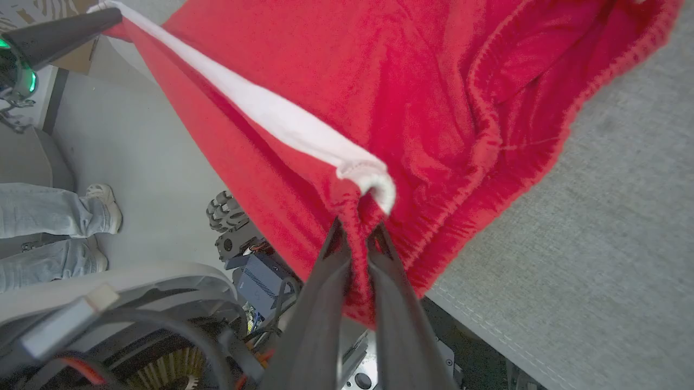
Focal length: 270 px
### Can you measure the point at <150, 235> to the point at <597, 182>?
1. 105.4 centimeters
2. 259.6 centimeters
3. 165.4 centimeters
1. 105.4 centimeters

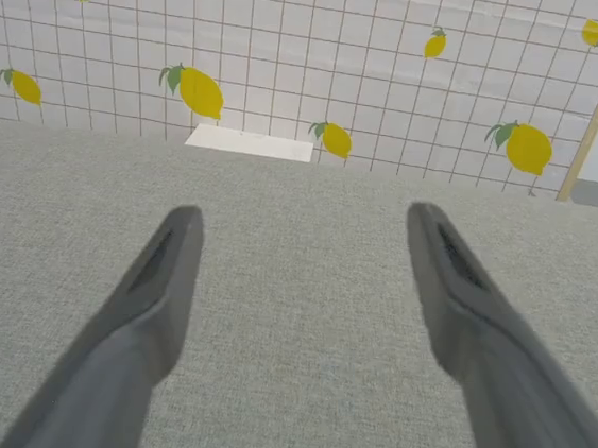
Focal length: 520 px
### Can you measure the point at <523, 49> to the point at <497, 234>?
1. 71.4 centimeters
2. 103.4 centimeters
3. 49.3 centimeters
3. 49.3 centimeters

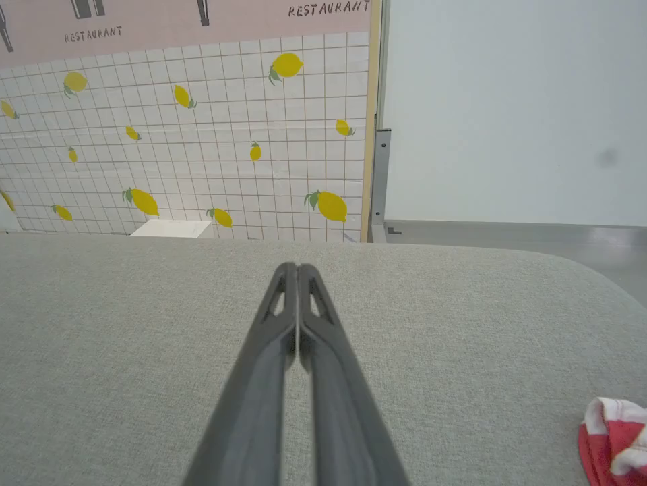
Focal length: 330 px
### Can you measure the point at <87, 184> to the point at <300, 422>?
1. 34.4 centimeters
2. 96.6 centimeters
3. 57.6 centimeters
4. 20.5 centimeters
2. 96.6 centimeters

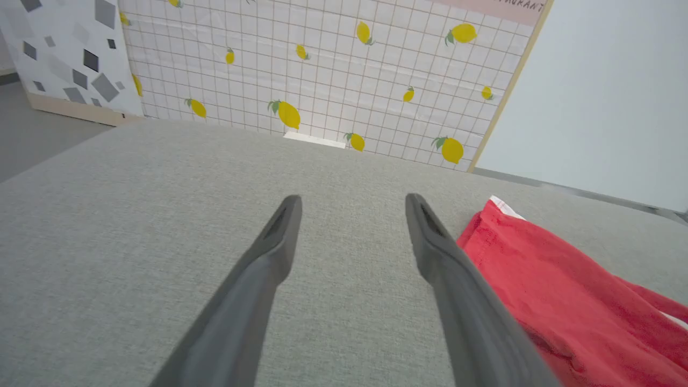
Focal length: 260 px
### Can you measure the point at <381, 79> to the point at <366, 47>?
1. 17.3 centimeters
2. 9.3 centimeters
3. 5.0 centimeters
4. 32.0 centimeters
2. 9.3 centimeters

